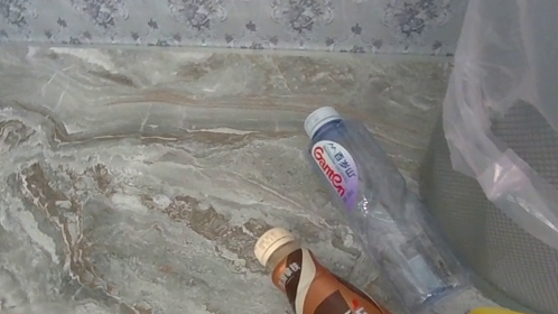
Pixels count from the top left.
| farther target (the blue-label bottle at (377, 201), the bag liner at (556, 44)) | The blue-label bottle |
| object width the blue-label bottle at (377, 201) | 5.1 cm |
